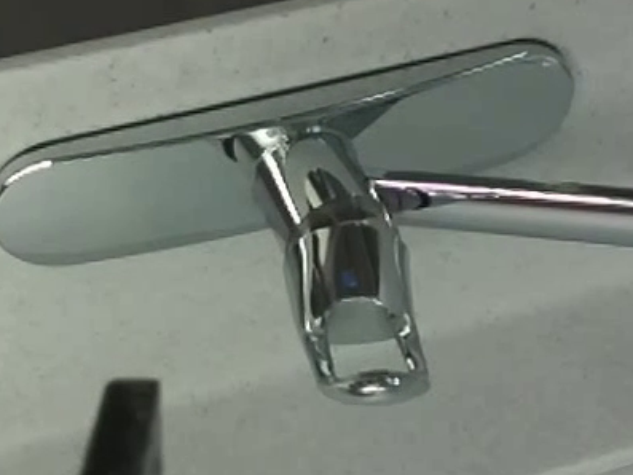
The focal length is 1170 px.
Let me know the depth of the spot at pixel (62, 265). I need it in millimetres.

approximately 493 mm

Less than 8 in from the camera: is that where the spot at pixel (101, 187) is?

no

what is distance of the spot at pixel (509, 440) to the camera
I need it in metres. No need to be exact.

approximately 0.56 m

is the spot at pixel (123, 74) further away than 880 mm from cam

no

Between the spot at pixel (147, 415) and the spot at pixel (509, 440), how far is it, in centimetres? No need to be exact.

approximately 44 cm

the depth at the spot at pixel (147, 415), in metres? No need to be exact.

approximately 0.14 m

